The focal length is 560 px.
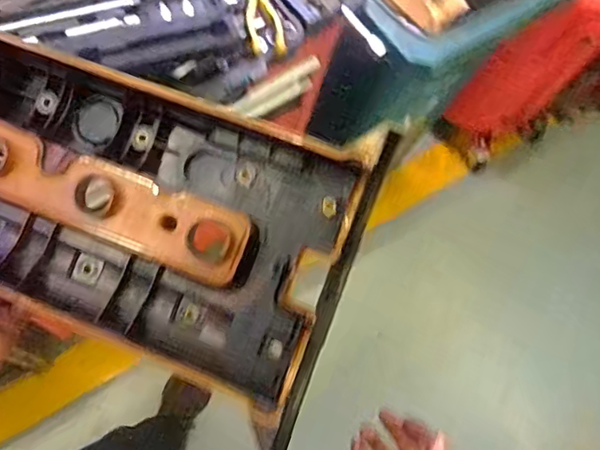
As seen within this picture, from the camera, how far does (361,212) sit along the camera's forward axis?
18.53 inches

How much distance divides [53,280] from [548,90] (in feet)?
4.864

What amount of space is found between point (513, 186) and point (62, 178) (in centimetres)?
187.9

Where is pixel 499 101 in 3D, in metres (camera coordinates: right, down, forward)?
(0.560, -0.354, 1.637)

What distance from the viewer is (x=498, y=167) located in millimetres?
2089

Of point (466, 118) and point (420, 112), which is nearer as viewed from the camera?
point (420, 112)

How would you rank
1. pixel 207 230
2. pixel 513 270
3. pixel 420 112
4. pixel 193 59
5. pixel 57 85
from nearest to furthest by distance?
pixel 207 230 → pixel 57 85 → pixel 193 59 → pixel 420 112 → pixel 513 270

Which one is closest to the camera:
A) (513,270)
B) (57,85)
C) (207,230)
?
(207,230)

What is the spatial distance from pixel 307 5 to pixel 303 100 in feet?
0.760

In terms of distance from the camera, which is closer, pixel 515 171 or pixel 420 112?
pixel 420 112

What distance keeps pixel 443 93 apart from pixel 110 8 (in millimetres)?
830

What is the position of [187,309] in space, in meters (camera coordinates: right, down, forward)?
(-0.090, 0.067, 0.443)

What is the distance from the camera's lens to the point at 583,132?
1.925 metres

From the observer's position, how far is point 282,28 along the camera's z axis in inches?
30.51

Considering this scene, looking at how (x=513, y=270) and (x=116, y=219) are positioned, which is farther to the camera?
(x=513, y=270)

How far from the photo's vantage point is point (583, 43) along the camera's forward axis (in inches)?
55.60

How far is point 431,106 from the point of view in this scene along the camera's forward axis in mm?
1344

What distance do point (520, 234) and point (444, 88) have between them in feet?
3.011

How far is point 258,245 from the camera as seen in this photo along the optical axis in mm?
434

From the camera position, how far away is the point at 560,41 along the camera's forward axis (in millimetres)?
1422

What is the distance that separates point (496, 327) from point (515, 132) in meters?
0.648

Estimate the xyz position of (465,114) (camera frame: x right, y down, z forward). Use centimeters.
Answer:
(48.4, -32.9, 169.3)

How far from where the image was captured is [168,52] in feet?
2.359
